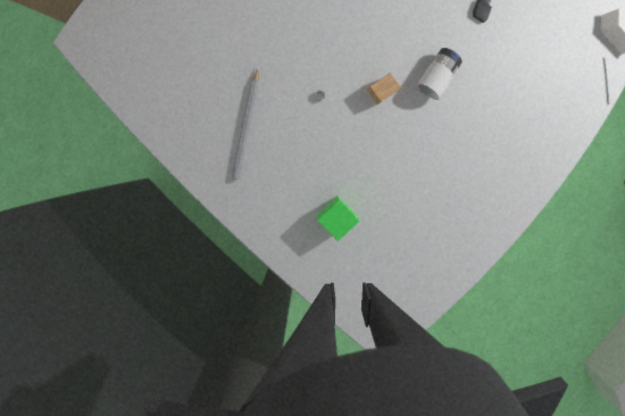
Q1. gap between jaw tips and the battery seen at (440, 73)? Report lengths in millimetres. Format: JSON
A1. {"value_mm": 230}

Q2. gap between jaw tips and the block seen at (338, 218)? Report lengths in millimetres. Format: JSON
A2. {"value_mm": 134}

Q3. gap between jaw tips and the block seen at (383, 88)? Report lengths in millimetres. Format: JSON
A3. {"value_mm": 203}

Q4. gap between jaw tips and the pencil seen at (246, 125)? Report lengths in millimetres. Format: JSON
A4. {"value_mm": 203}

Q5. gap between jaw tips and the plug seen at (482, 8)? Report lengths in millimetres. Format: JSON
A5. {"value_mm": 336}

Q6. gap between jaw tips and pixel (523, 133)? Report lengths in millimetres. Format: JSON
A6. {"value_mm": 294}

